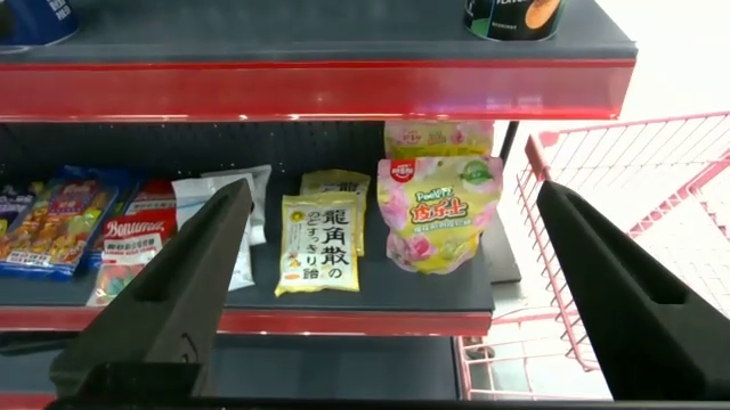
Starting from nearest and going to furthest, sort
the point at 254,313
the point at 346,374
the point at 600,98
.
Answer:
the point at 600,98
the point at 254,313
the point at 346,374

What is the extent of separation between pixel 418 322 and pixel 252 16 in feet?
1.561

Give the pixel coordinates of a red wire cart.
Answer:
(640, 228)

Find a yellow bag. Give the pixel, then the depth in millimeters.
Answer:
(323, 246), 623 millimeters

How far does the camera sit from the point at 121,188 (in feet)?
2.370

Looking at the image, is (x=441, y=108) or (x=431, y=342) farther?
(x=431, y=342)

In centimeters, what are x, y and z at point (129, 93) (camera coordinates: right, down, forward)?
(-16.1, -7.9, 26.3)

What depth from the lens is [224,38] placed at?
267mm

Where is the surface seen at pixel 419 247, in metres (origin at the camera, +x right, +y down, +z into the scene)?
(0.093, 0.065, 0.570)

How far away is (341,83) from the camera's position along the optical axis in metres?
0.255

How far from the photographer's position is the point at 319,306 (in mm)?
579

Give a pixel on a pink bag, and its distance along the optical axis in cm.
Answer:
[439, 211], 53.2 cm

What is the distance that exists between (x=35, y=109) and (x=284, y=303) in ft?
1.321

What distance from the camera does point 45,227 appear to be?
66.1 centimetres

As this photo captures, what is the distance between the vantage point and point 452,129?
58.4 cm

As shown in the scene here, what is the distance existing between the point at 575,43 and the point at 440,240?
35.6cm

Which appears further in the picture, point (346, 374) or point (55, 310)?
point (346, 374)

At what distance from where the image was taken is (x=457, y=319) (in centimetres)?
58.1

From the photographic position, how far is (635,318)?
80 mm

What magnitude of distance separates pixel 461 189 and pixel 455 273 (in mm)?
174
